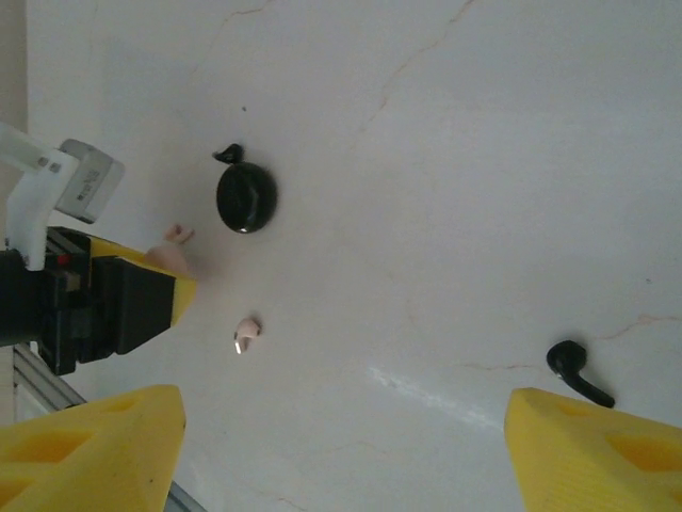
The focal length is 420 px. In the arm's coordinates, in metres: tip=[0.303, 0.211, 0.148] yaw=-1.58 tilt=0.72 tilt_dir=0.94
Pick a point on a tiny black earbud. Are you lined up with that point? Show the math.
Tiny black earbud: pixel (567, 357)
Going straight down, the gripper lands at: (506, 309)
Error right in the image ≈ 0.028 m
Error up in the image ≈ -0.018 m
Image right, in the arm's axes = (cos(yaw), sin(yaw)) = (cos(-1.58), sin(-1.58)) = (-0.009, -1.000)
Image up, in the arm's axes = (-sin(yaw), cos(yaw)) = (1.000, -0.009)
Move = error right × image right + error up × image up = 0.028 × (-0.009, -1.000) + (-0.018) × (1.000, -0.009) = (-0.018, -0.028) m
New position = tip + move = (0.303, 0.211) + (-0.018, -0.028) = (0.285, 0.183) m
Distance to move = √((-0.018)² + (-0.028)²) = 0.033 m
Lined up (within 0.02 m)? 0.033 ≥ 0.02, so no
